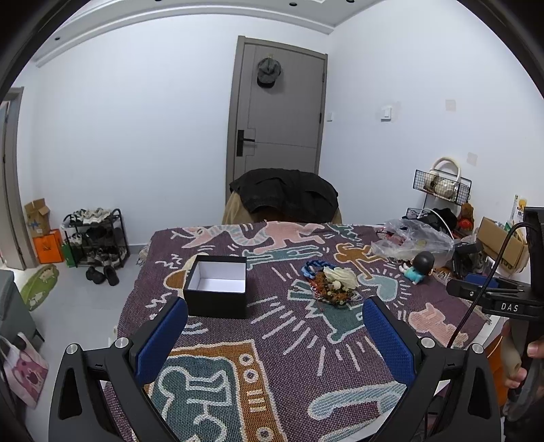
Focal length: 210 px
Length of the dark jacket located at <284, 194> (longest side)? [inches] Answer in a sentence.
A ruler laid along the dark jacket located at <284, 194> would read about 19.4 in.
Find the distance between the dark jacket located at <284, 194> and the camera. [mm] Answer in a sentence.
The dark jacket located at <284, 194> appears at a camera distance of 894 mm.
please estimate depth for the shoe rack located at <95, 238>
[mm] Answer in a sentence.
The camera is separated from the shoe rack located at <95, 238> by 1358 mm.
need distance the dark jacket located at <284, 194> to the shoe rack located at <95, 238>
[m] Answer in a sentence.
The 3D distance between the dark jacket located at <284, 194> and the shoe rack located at <95, 238> comes to 1.702 m.
